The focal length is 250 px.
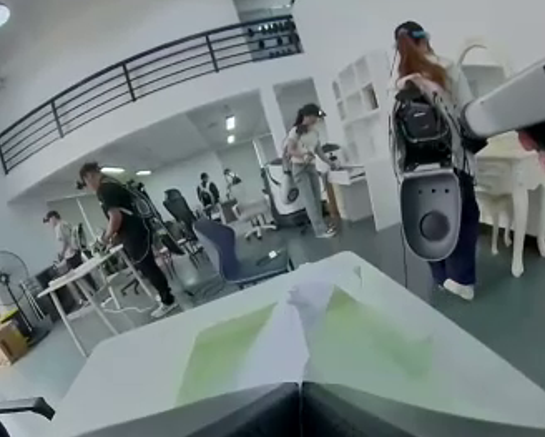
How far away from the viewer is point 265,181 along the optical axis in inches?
175.23

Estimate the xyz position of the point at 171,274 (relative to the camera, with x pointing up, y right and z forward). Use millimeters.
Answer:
(-921, -1722, 4100)

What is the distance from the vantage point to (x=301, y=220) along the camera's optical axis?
4.34m

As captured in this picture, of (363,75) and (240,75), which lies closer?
(363,75)

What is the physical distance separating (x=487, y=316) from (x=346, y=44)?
390.3 cm

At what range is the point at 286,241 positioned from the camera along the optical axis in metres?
3.92

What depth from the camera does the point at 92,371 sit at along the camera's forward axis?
0.47 m

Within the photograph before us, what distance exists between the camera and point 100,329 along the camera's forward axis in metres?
2.87

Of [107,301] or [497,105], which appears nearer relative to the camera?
[497,105]

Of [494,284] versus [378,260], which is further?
[378,260]

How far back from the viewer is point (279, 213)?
4.49 metres

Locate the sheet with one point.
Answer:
[288, 338]

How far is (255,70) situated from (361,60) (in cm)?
269.9

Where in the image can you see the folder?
(213, 344)

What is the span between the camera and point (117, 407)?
349 mm

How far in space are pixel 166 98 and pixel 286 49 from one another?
2728 mm

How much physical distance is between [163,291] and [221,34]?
512.0 cm

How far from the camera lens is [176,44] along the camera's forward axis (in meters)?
4.69

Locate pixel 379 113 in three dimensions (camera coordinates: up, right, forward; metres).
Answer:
(1.357, 1.312, 2.965)
